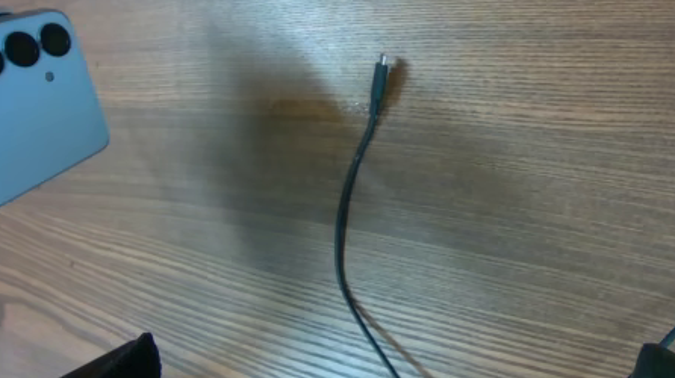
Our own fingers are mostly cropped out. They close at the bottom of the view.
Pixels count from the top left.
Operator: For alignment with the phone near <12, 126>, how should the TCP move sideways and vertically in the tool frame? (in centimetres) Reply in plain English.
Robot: Pointing the fingers straight at the phone near <12, 126> calls for a shift of 16.1 centimeters to the left and 1.0 centimeters up.
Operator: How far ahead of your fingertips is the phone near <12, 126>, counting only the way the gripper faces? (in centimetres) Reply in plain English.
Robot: The approach-axis offset between the TCP and the phone near <12, 126> is 12.3 centimeters.
